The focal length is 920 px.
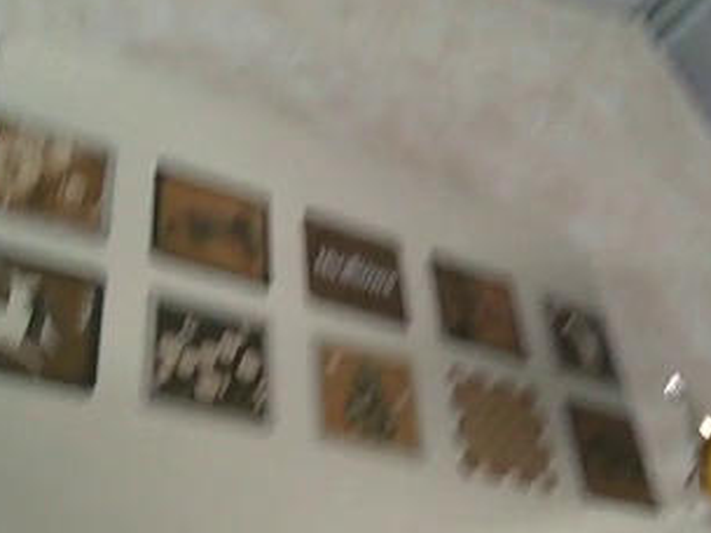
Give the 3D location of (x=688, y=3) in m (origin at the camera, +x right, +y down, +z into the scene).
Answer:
(0.305, -0.240, 0.862)

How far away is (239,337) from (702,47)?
73.4 centimetres

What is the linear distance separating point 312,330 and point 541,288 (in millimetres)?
115

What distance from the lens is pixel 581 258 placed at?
1.261ft

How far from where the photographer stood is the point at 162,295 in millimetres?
257

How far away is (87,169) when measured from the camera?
0.270 meters

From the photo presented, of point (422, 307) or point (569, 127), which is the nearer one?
point (422, 307)

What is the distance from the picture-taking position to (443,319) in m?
0.314

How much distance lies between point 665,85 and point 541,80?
0.578 feet

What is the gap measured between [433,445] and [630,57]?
59.1cm

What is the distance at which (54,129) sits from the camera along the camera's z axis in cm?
27.3

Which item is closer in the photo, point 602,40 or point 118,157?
point 118,157

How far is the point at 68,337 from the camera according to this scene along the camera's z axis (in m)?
0.233

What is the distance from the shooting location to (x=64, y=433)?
217mm

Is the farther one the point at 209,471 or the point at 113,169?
the point at 113,169

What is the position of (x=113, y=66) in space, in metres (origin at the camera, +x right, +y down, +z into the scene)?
(-0.079, -0.064, 0.303)

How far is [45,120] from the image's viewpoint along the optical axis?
0.273 m

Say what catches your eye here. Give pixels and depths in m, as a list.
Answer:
- white box (293, 517): 0.236 m
